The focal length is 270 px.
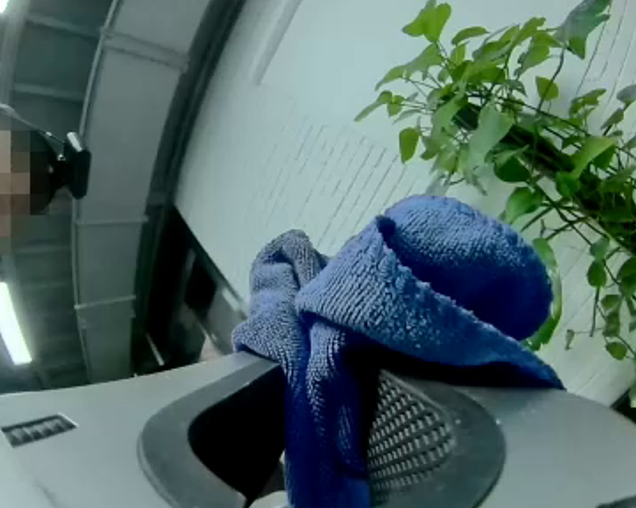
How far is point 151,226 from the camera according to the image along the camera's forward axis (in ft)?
8.981

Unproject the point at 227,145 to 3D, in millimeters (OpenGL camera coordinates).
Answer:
(-756, 871, -2010)

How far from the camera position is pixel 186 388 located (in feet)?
0.234

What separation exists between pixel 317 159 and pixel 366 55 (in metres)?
0.656

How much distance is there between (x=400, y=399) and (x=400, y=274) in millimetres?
38

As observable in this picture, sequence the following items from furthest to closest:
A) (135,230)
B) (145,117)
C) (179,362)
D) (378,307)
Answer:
(179,362), (135,230), (145,117), (378,307)

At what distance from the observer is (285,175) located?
1.656m

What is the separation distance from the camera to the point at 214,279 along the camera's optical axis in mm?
2348

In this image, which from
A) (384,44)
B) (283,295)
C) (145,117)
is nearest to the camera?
(283,295)

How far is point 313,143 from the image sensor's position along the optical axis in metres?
1.485

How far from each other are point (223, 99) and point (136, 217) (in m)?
1.352

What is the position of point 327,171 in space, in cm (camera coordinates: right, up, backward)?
(5.4, 46.1, -145.3)

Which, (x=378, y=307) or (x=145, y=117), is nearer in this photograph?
(x=378, y=307)

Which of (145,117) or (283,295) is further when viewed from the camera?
(145,117)

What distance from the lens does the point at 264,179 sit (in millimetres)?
1781

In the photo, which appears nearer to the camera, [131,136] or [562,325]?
[562,325]

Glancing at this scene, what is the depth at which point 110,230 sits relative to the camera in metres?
2.100

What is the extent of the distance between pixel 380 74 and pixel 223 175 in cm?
147.4

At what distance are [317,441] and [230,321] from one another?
2496 mm

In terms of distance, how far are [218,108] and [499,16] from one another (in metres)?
2.154

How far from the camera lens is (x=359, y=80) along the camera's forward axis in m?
1.236

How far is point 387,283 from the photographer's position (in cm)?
8.0

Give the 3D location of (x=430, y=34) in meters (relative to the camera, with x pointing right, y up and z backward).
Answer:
(0.298, 0.573, -0.526)
